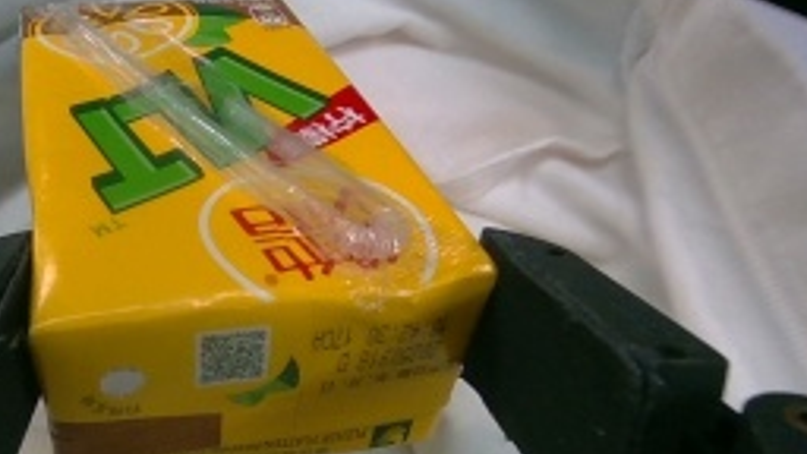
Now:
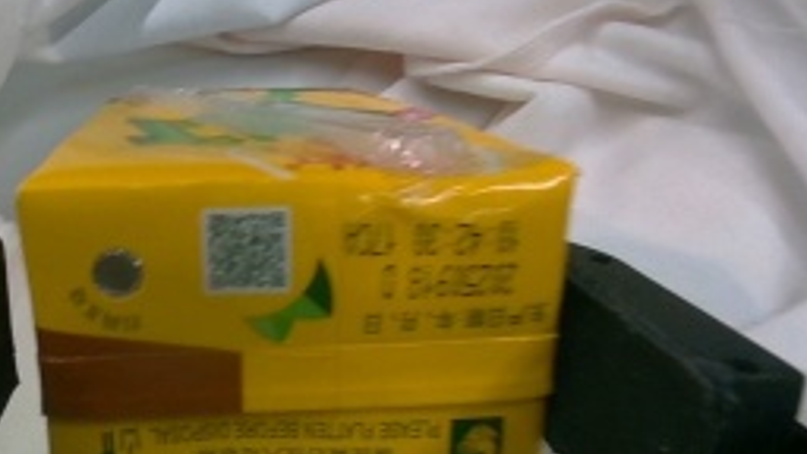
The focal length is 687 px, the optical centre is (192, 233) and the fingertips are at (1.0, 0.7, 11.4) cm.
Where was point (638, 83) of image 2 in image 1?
[564, 231]
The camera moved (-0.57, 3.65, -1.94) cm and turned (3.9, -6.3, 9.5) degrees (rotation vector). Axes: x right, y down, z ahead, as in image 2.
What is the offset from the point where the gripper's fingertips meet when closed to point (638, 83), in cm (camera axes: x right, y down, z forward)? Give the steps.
Same point in image 1: (564, 231)
Lens distortion: small
Without the rotation = (564, 231) rotated by (-3.9, 6.3, -9.5) degrees = (666, 207)
Parallax in y = 207 − 83 = 124 px
Pixels from centre = 207 − 233 = -26 px
Depth = (focal length × move down − pixels from centre × move ahead) / parallax = (687 × 3.65 − (-26) × (-1.94)) / 124 = (2507.55 − 50.44) / 124 = 2457.11 / 124 = 19.8 cm
Right of the camera ≈ 13.0 cm
Down from the camera ≈ -4.4 cm
Offset = (right, down, depth) − fingertips = (13.0, -4.4, 19.8) − (1.0, 0.7, 11.4) = (12.0, -5.1, 8.4) cm
Would closing now pinch that exact spot? no
